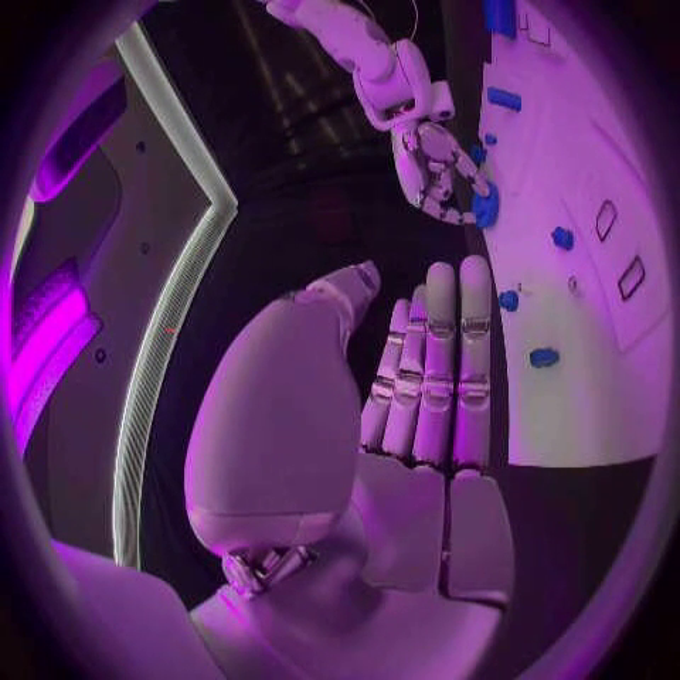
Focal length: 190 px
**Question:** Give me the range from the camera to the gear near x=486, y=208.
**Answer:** Approx. 22.7 cm.

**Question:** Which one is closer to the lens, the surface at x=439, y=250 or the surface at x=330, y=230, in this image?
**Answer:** The surface at x=439, y=250.

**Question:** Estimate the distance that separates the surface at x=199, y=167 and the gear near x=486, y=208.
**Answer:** Approx. 211.3 cm.

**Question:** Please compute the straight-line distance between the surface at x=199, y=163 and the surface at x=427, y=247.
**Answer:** Approx. 198.7 cm.

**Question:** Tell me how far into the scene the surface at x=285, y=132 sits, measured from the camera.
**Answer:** Approx. 105.5 cm.

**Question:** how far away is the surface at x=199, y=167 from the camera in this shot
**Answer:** Approx. 116.3 cm.

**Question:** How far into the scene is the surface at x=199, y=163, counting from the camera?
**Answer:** Approx. 115.2 cm.

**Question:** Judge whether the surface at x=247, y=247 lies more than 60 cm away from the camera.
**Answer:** Yes.

